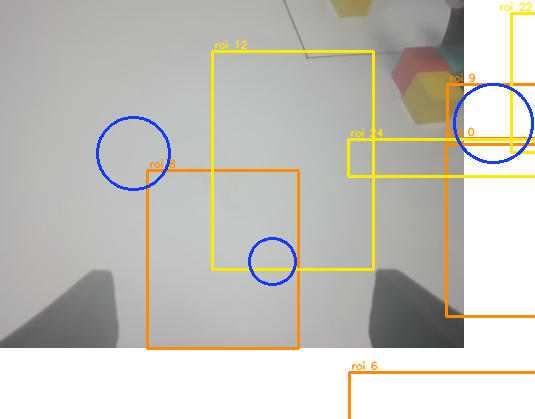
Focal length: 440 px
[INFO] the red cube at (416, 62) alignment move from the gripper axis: Right by 17.7 cm / up by 0.7 cm.
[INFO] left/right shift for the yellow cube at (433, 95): Right by 18.6 cm.
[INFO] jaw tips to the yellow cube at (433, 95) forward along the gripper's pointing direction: 31.3 cm.
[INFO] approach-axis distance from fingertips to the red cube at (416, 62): 34.6 cm.
